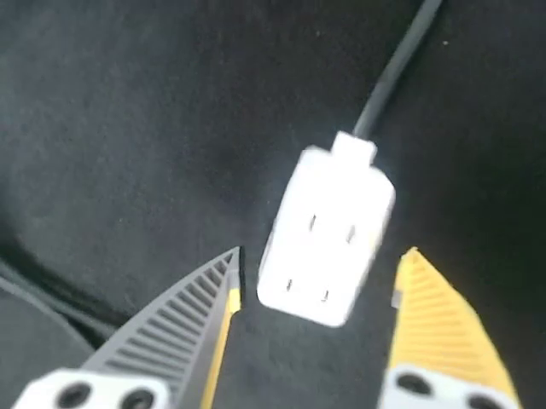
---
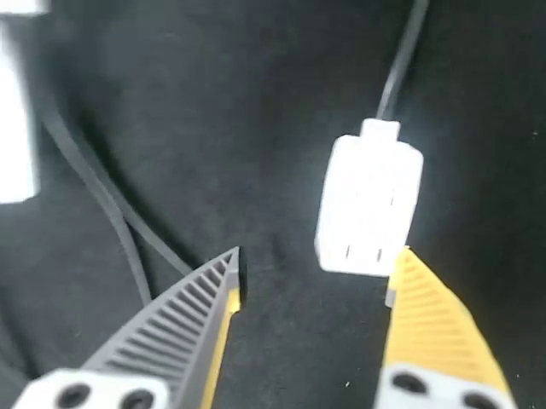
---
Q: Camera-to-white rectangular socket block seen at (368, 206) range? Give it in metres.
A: 0.131
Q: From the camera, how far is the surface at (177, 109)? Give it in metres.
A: 0.143
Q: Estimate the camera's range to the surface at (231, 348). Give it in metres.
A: 0.186
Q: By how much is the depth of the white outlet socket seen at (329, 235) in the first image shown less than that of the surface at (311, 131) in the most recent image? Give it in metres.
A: 0.033
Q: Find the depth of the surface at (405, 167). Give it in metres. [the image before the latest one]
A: 0.130
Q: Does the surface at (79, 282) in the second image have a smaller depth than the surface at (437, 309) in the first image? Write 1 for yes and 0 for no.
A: 0
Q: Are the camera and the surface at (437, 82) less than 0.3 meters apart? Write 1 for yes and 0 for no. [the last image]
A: 1
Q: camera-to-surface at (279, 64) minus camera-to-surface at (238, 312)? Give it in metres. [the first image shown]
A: -0.031
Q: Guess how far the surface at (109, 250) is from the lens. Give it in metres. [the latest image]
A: 0.167
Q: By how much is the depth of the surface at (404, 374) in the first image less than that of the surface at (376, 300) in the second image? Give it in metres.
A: 0.102
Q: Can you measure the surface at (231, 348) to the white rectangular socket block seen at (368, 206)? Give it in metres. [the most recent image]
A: 0.102
